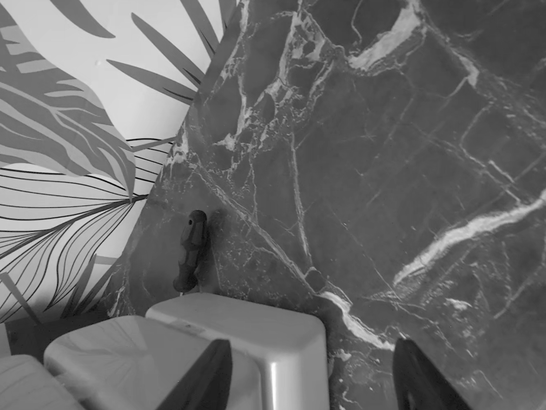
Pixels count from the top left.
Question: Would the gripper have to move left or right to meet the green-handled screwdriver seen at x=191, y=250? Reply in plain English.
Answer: Going by the photo, left.

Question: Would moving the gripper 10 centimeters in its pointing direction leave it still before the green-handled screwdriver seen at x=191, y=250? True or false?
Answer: True.

